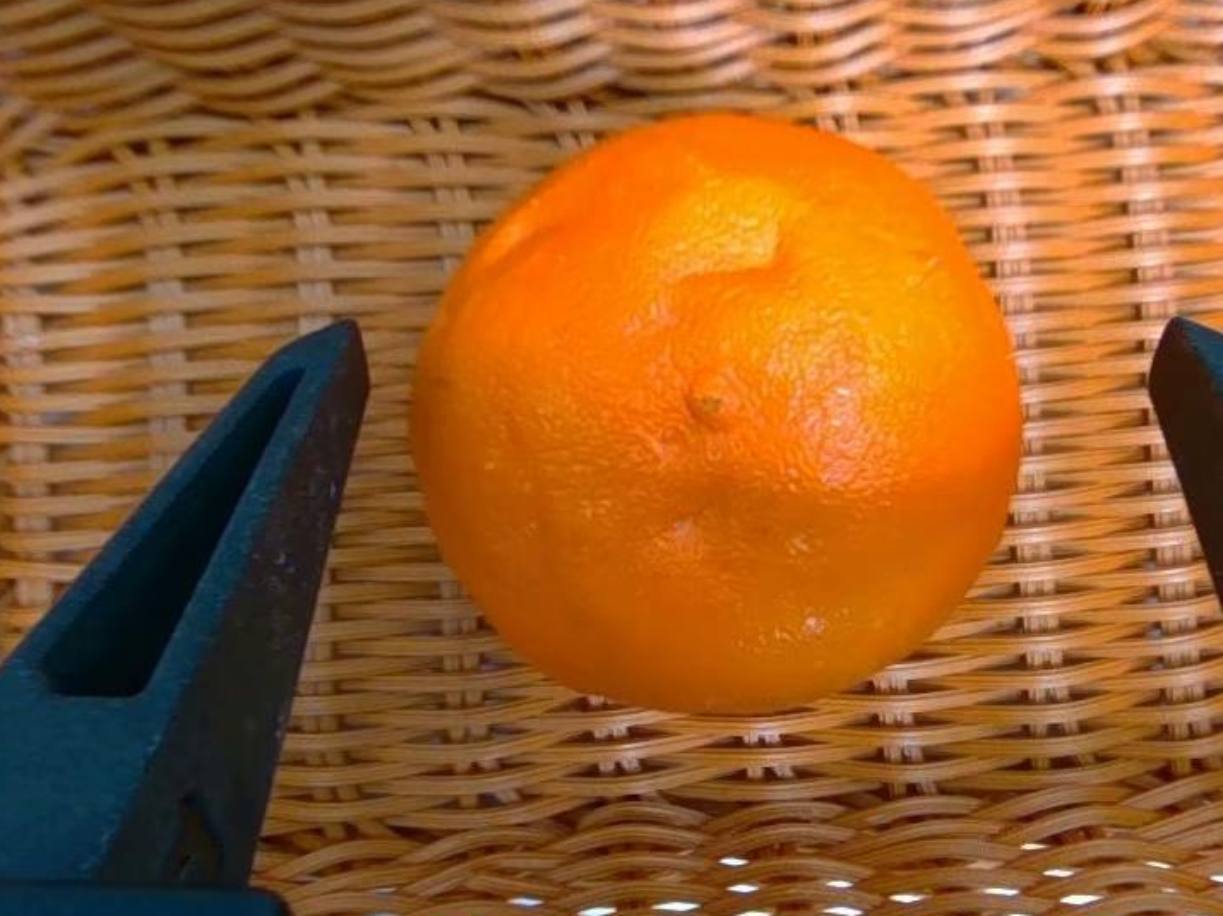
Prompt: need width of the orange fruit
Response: 2.9 in

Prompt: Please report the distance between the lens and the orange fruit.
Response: 4.8 in

